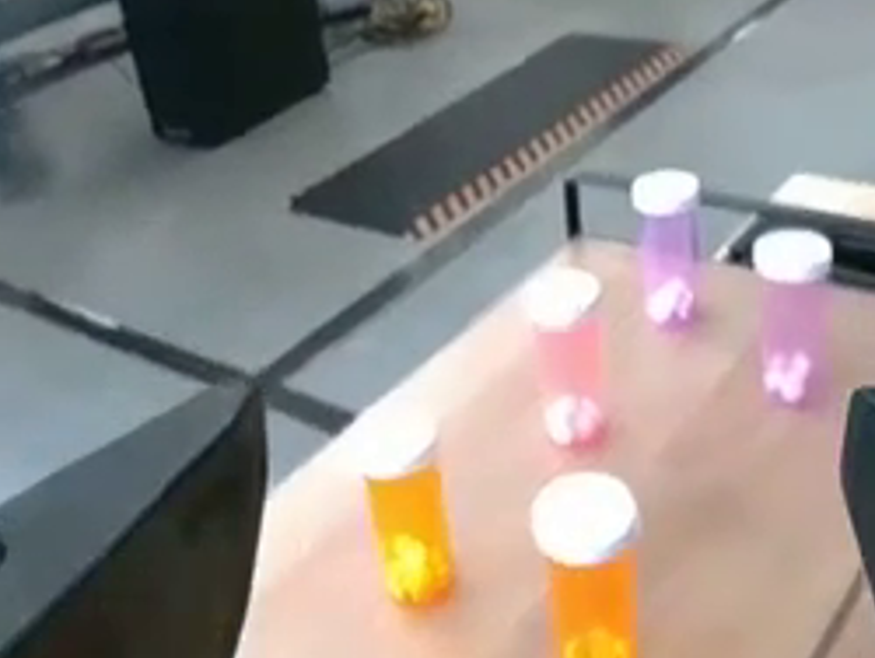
<question>Would the white cap at [582, 509] go between two walls 11 millimetres apart? Answer yes or no.</question>
<answer>No</answer>
<question>What's the depth of the pink bottle at [666, 194] in this frame?</question>
<answer>The camera is 458 millimetres from the pink bottle at [666, 194].</answer>
<question>At what distance from the camera does the white cap at [582, 509] appear?</question>
<answer>It's 292 millimetres away.</answer>
